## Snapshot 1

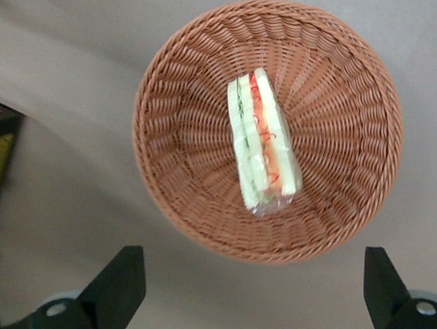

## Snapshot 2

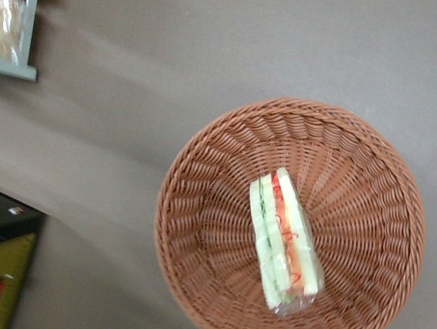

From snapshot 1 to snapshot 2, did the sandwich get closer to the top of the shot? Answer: no
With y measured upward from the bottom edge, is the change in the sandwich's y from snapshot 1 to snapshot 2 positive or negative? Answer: negative
